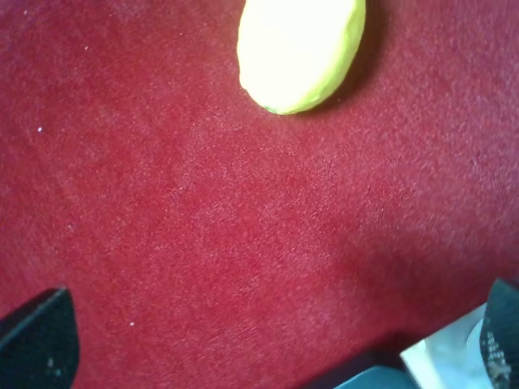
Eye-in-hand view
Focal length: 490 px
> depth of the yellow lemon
~9.1 inches.
